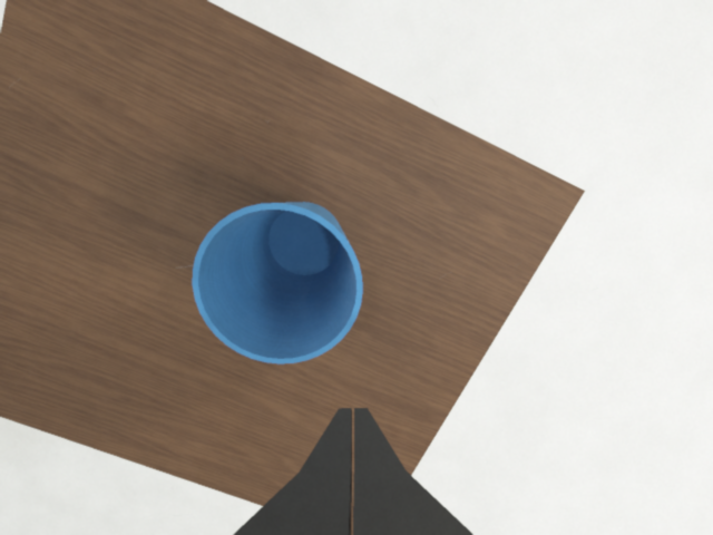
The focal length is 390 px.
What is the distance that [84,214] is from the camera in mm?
293

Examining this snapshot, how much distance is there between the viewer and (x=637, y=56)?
0.873 ft

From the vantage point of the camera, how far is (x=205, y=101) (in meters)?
0.27

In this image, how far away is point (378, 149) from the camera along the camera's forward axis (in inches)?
11.08

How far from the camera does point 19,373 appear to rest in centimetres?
33.1

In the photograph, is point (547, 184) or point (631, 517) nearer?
point (547, 184)

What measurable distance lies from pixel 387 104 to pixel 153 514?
42.8cm

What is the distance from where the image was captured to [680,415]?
0.35m

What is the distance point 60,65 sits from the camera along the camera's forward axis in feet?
0.87

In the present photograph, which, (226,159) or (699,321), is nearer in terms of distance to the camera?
(226,159)

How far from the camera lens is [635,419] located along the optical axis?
1.145 ft

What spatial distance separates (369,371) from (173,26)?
29.3cm

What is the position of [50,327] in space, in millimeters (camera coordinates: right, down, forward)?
(-251, 49, 319)

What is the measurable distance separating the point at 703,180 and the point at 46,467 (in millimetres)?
605

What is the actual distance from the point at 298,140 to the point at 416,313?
162 mm

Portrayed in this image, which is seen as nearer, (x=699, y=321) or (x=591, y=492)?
(x=699, y=321)

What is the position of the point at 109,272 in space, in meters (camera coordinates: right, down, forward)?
(-0.194, 0.004, 0.306)

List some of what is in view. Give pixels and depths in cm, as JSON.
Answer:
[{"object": "cup", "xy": [277, 282], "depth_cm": 27.9}]
